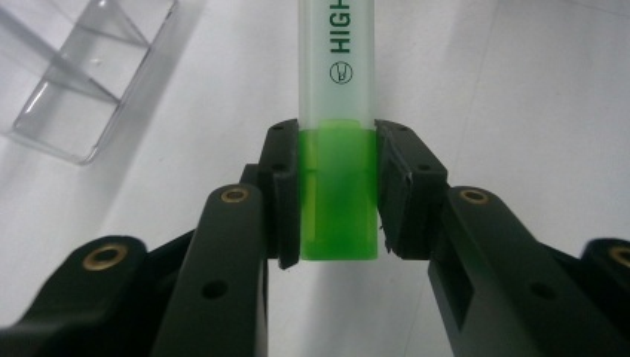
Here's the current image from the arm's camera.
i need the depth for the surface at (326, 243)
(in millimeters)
89 mm
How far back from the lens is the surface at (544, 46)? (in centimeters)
20.1 cm
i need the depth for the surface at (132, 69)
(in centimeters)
20.3 cm
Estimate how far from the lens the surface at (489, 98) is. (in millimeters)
193 mm
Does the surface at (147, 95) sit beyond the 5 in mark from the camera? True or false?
True
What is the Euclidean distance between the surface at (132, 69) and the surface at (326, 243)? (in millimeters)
186 mm
